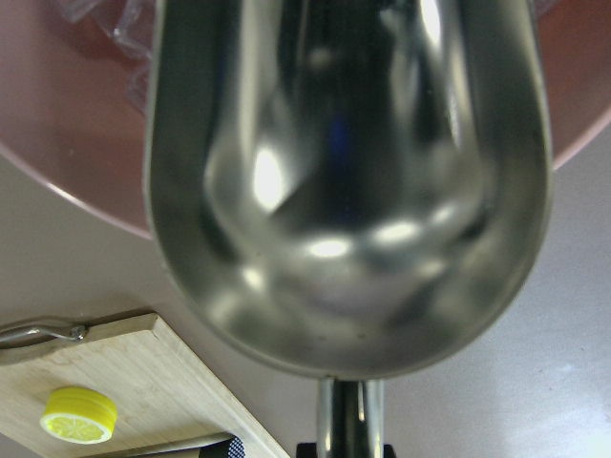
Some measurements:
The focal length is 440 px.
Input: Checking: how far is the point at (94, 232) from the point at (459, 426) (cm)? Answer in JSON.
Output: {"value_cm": 38.3}
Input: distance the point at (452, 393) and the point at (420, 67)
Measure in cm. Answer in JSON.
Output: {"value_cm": 35.3}
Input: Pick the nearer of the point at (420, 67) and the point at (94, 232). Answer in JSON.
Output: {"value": "point at (420, 67)"}
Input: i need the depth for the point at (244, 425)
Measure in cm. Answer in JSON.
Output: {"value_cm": 41.4}
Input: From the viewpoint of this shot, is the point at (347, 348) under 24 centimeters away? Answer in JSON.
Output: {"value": true}
